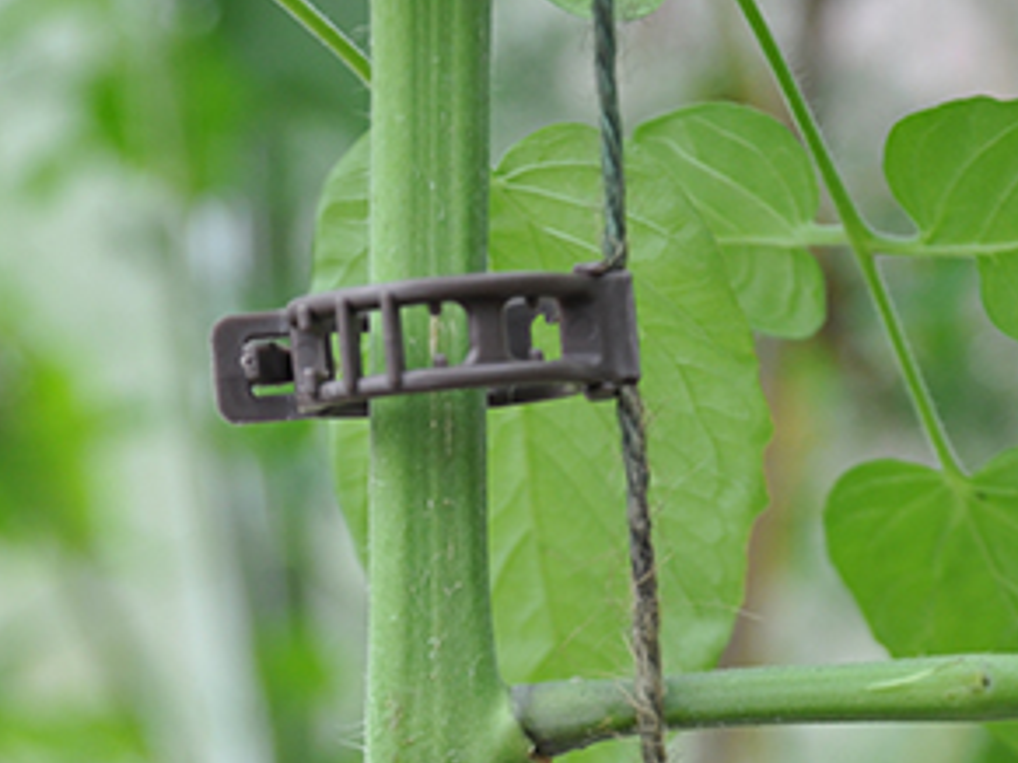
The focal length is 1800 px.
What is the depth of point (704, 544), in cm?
19.2
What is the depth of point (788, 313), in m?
0.207
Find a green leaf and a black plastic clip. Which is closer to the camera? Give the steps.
Green leaf: pixel (582, 435), depth: about 19.3 cm
Black plastic clip: pixel (495, 358), depth: about 14.8 cm
Compare the depths: 14.8 < 19.3
Answer: black plastic clip
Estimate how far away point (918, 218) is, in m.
0.189
